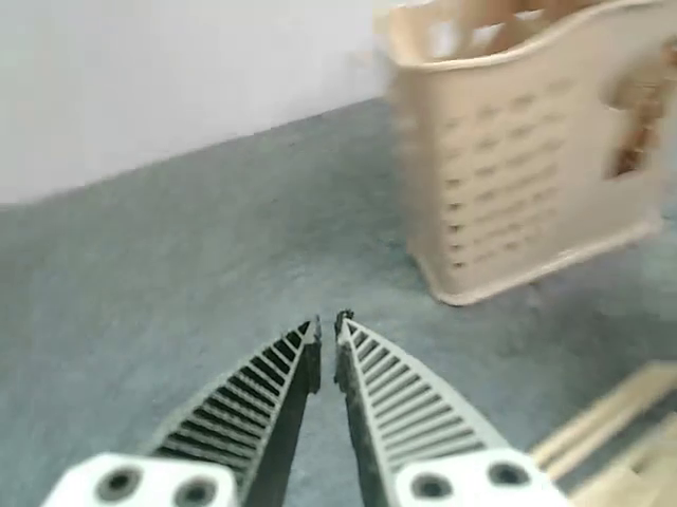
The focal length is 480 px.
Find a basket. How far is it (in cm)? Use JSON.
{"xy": [527, 127], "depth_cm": 20.7}
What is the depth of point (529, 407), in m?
0.242
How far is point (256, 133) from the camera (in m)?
0.501
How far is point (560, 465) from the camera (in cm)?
21.9
